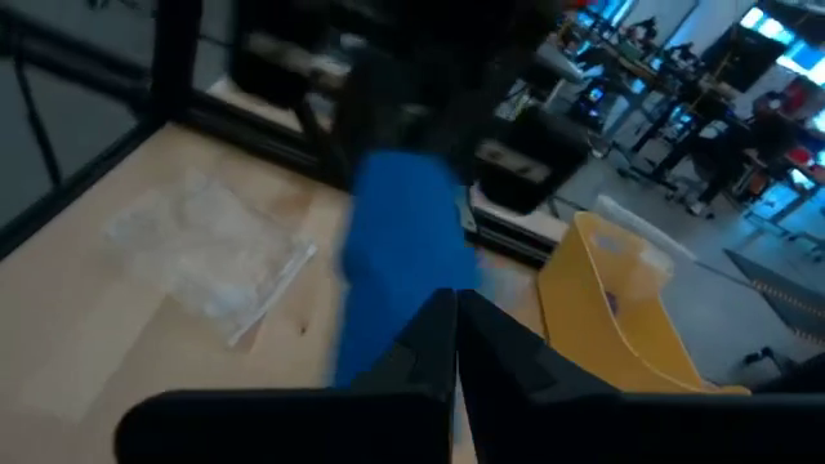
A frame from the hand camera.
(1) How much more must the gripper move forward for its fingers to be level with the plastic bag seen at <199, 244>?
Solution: around 29.3 centimeters
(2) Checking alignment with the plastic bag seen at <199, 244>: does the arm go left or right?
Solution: left
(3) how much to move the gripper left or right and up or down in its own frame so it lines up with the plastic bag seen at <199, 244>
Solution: left 23.1 centimeters, down 10.2 centimeters
